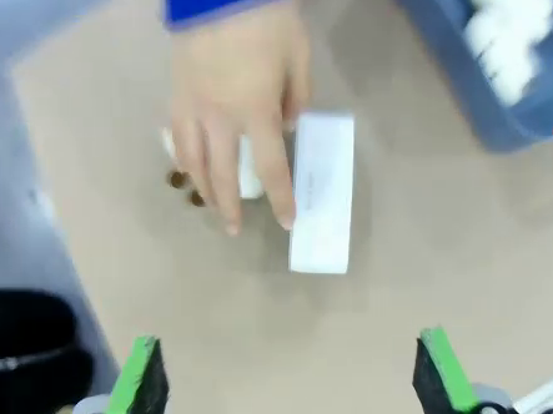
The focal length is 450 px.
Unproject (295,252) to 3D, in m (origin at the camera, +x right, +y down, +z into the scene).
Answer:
(0.015, 0.037, 0.366)

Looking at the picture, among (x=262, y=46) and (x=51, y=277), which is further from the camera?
(x=51, y=277)

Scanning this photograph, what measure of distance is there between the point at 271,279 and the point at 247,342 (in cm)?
6.6

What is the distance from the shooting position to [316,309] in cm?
42.8

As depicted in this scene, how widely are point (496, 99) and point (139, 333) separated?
0.405 metres

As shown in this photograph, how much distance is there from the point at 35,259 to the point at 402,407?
4.437 ft

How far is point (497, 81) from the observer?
373 millimetres

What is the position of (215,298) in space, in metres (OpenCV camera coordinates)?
(-0.061, 0.090, 0.437)

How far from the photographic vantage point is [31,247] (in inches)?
54.53

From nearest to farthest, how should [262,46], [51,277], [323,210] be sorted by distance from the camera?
1. [262,46]
2. [323,210]
3. [51,277]

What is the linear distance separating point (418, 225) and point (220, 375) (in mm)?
247

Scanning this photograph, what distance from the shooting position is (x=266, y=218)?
1.442ft

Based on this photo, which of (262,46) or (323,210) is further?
(323,210)

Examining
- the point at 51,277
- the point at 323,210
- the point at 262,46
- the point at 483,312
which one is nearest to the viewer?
the point at 262,46

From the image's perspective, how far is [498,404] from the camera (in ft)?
0.316

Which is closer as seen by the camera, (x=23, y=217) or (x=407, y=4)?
(x=407, y=4)

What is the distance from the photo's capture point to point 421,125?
1.422 ft

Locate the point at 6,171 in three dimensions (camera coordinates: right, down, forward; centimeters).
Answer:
(-96.3, -13.4, 141.8)

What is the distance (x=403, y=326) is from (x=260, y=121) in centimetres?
25.0

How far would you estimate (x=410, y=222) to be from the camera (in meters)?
0.427

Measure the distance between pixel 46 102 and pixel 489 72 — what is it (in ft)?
1.551

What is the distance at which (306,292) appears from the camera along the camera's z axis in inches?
16.93

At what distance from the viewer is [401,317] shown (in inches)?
16.55
